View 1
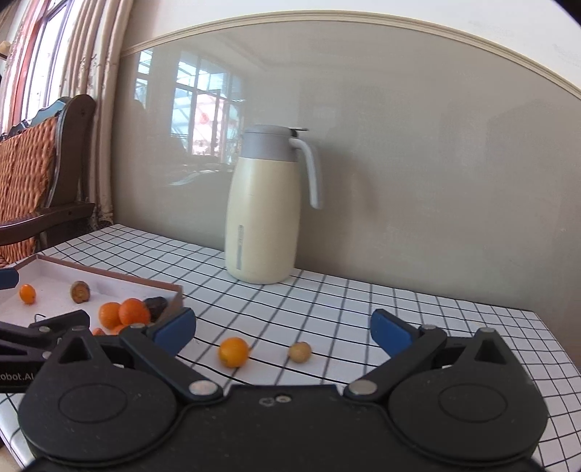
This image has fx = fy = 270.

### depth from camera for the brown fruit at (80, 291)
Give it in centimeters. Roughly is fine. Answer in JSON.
{"result_cm": 33}

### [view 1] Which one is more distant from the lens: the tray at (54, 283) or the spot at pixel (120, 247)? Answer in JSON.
{"result": "spot at pixel (120, 247)"}

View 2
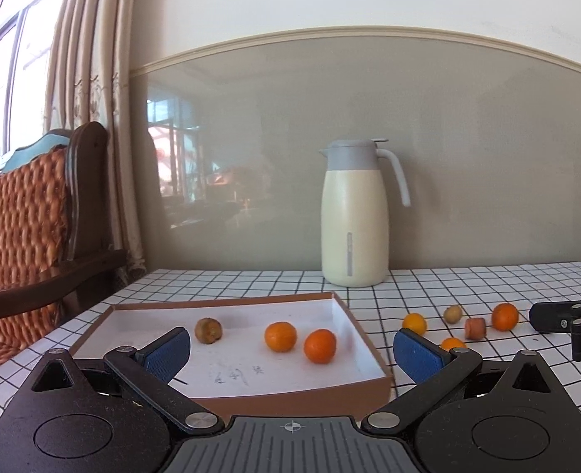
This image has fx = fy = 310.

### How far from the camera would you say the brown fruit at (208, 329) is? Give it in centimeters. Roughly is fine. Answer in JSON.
{"result_cm": 38}

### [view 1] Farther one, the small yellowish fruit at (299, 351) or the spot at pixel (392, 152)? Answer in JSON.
{"result": "spot at pixel (392, 152)"}

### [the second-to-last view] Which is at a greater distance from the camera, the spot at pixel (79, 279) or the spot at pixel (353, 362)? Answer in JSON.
{"result": "spot at pixel (79, 279)"}

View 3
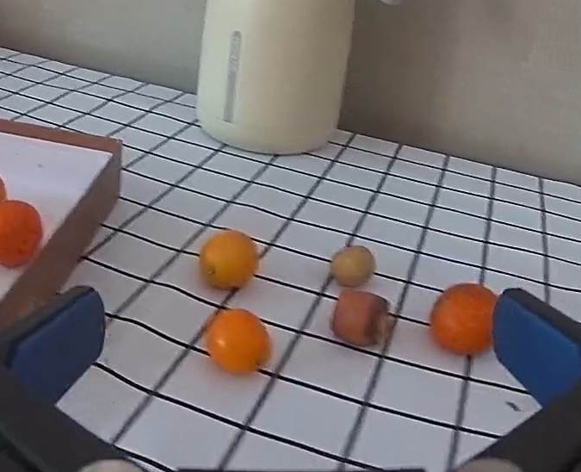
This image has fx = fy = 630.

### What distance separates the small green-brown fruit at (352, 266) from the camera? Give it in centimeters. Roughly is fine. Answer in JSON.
{"result_cm": 39}

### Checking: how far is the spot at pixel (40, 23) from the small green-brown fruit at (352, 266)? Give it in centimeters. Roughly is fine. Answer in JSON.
{"result_cm": 59}

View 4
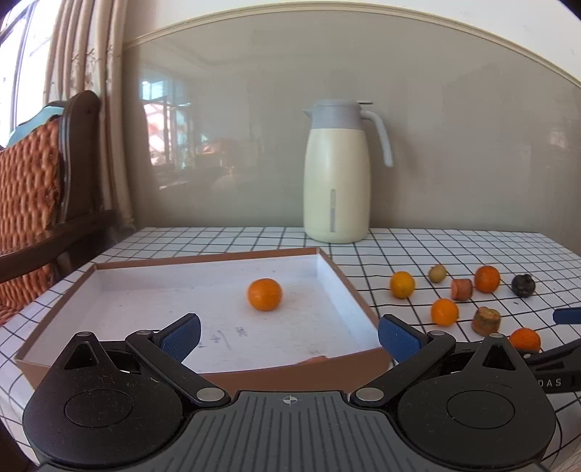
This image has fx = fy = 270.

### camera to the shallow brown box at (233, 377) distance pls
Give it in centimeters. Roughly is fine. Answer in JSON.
{"result_cm": 17}

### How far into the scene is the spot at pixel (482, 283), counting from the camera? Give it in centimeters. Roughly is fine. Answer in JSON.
{"result_cm": 31}

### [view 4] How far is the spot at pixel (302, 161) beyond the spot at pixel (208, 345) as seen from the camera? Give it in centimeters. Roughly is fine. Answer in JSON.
{"result_cm": 36}

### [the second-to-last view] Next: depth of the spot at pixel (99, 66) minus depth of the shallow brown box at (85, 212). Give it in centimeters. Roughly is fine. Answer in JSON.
{"result_cm": 37}

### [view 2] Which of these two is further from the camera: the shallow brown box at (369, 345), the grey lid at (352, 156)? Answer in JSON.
{"result": "grey lid"}

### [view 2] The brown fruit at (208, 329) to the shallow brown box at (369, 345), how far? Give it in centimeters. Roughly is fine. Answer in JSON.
{"result_cm": 21}

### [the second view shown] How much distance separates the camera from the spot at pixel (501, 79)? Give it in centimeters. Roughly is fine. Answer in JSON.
{"result_cm": 57}

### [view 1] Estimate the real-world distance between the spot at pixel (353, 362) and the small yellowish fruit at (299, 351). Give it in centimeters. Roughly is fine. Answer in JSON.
{"result_cm": 7}

